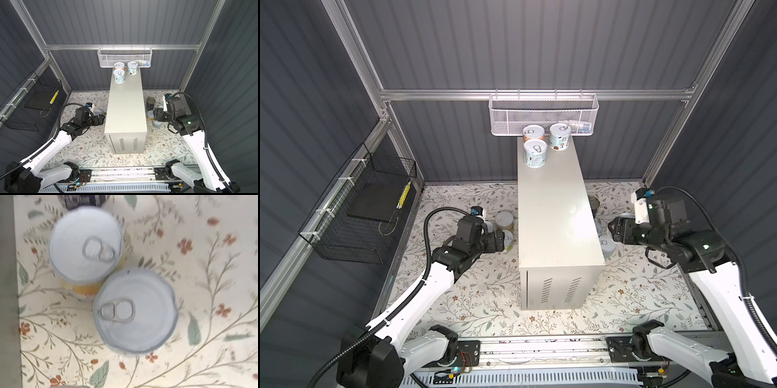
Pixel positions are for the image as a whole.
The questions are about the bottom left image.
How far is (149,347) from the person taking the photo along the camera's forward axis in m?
0.23

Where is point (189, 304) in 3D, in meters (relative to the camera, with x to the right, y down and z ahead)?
(0.062, 0.016, 0.302)

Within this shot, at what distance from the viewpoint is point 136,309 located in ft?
0.78

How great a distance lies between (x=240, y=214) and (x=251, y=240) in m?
0.03

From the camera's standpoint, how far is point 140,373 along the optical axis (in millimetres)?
279

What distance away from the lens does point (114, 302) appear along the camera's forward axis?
236mm

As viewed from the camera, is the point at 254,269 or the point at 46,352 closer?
the point at 46,352

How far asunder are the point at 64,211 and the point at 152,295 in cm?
17.1

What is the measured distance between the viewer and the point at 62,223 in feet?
0.84

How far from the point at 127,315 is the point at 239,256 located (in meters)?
0.15

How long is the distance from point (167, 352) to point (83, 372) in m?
0.10

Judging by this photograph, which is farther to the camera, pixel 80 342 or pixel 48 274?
pixel 48 274

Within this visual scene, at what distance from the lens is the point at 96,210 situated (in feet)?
0.85

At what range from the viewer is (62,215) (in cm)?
32.7

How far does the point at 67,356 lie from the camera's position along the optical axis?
0.28 meters

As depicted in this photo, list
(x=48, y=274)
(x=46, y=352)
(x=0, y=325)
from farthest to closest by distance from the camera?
(x=48, y=274) > (x=46, y=352) > (x=0, y=325)

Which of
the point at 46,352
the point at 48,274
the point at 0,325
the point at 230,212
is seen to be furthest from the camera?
the point at 230,212

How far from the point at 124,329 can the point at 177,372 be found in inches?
3.48

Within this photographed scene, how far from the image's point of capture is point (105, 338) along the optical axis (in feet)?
0.75

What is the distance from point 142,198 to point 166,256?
0.251 feet

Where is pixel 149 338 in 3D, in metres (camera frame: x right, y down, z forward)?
(0.016, 0.040, 0.231)

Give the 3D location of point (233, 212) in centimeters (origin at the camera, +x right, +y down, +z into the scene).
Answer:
(10.9, -8.0, 33.3)

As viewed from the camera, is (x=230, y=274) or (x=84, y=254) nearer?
(x=84, y=254)
